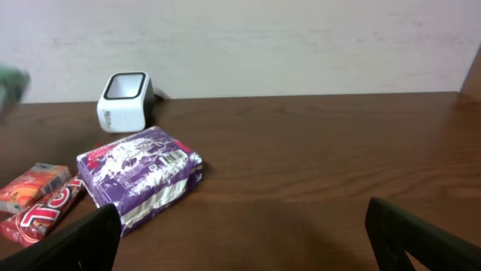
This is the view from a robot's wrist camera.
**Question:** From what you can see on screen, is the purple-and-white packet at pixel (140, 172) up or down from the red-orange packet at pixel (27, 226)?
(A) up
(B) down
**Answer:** A

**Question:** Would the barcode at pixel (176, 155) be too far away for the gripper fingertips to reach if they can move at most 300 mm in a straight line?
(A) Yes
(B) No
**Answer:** B

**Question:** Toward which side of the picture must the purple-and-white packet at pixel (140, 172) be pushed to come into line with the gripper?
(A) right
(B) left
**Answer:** A

